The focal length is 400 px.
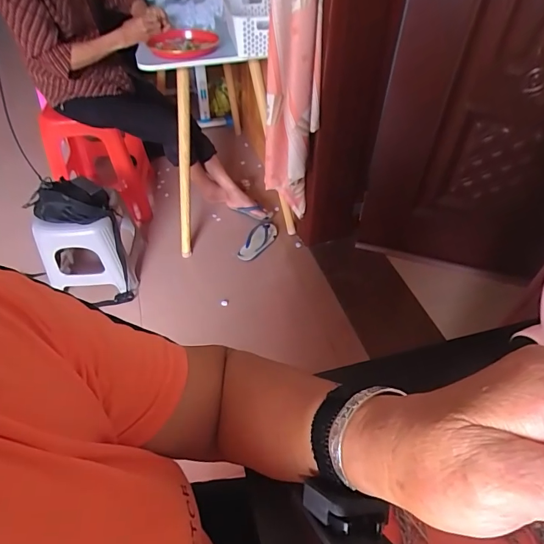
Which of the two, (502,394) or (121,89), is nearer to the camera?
(502,394)

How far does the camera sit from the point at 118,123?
1.367m

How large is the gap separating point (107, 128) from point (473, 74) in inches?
45.40

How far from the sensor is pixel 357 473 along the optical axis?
19.1 centimetres

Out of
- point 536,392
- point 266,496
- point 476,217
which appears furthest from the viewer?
point 476,217

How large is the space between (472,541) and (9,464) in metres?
0.364

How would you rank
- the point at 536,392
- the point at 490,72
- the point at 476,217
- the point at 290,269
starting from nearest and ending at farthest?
1. the point at 536,392
2. the point at 490,72
3. the point at 476,217
4. the point at 290,269

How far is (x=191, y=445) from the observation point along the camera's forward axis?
34.7cm

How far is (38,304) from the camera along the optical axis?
0.722 ft

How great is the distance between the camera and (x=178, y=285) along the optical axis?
1760 millimetres

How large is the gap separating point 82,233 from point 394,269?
3.820 ft

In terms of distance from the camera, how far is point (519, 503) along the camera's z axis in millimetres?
125

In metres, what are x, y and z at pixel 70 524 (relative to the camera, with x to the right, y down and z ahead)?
(-0.101, 0.126, 0.197)

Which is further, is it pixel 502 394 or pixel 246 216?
pixel 246 216

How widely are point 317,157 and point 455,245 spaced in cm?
63.7

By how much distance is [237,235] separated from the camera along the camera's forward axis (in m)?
1.764

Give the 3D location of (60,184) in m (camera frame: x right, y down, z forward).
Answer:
(-0.666, -0.276, 1.245)

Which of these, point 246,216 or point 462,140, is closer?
point 462,140

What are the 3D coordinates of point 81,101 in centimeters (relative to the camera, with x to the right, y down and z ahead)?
(-62.6, -56.1, 130.0)

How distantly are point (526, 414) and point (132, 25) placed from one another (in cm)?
134.0

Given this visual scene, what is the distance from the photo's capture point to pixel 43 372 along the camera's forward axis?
203mm

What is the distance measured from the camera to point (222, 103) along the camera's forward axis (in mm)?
2452

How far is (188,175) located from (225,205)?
37.1cm
